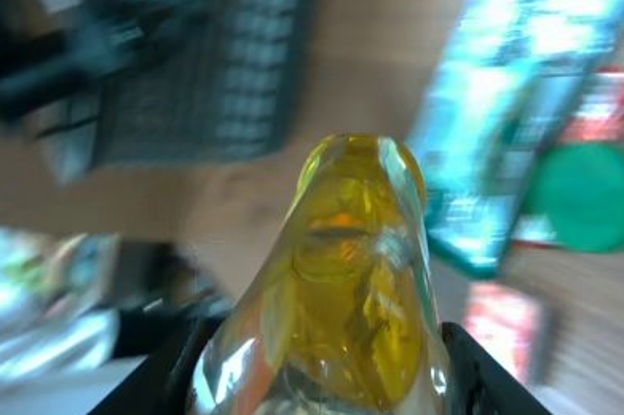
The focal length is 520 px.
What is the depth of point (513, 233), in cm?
42.0
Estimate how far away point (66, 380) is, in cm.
46.0
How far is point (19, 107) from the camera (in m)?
0.44
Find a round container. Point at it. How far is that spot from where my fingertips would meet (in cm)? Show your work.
Where the fingertips would meet: pixel (320, 350), depth: about 9.5 cm
Round container: pixel (620, 198), depth: about 27.8 cm
Forward = object depth - fingertip depth = 27.8 - 9.5 = 18.3 cm
Right of the fingertips: about 16.1 cm
Down from the fingertips: about -1.4 cm
Straight-line distance = sqrt(forward^2 + right^2 + down^2) = sqrt(18.3^2 + 16.1^2 + (-1.4)^2) = 24.4 cm
